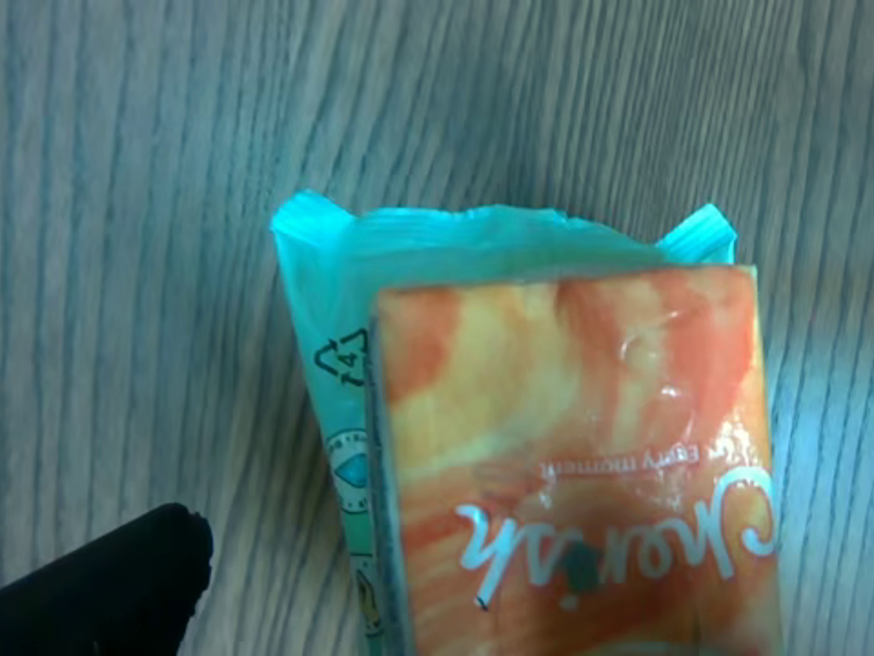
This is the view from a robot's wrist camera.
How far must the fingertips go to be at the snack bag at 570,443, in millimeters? about 30 millimeters
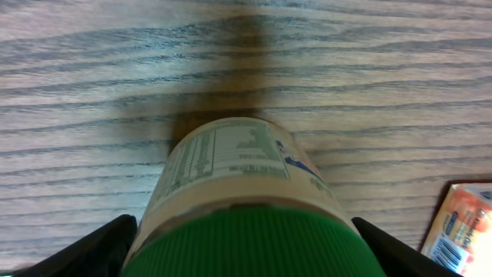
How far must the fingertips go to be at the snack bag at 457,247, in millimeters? about 114 millimeters
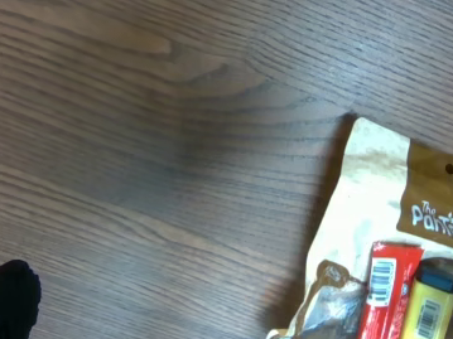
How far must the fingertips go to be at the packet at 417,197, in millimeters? about 201 millimeters
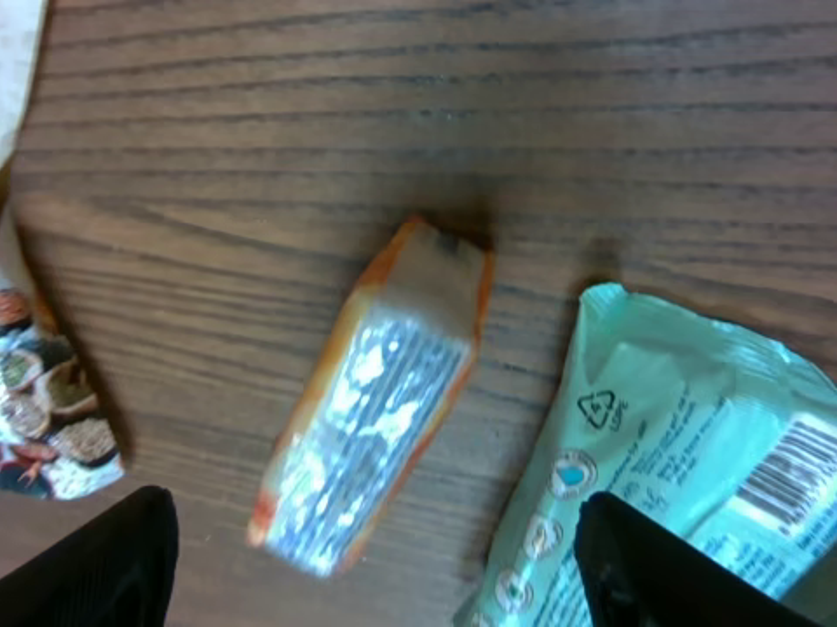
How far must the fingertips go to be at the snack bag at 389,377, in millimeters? about 25 millimeters
